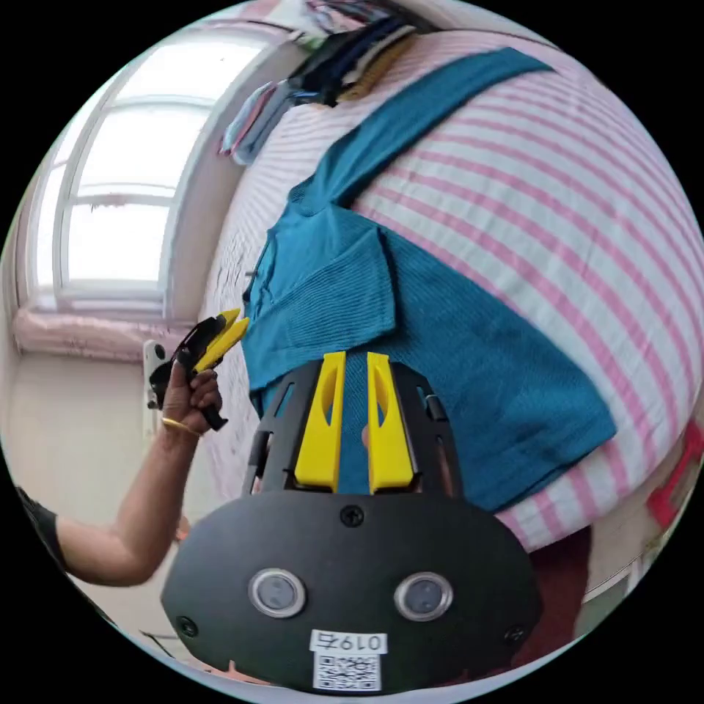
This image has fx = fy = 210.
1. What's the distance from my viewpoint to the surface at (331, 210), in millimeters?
It's 251 millimeters away.
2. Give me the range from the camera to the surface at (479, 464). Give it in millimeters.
Looks like 133 millimeters.
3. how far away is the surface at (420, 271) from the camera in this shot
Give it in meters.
Roughly 0.179 meters.
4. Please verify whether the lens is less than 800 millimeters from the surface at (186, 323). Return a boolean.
false
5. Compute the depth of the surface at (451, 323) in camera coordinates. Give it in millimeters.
That's 162 millimeters.
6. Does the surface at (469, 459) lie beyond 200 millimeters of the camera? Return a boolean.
false
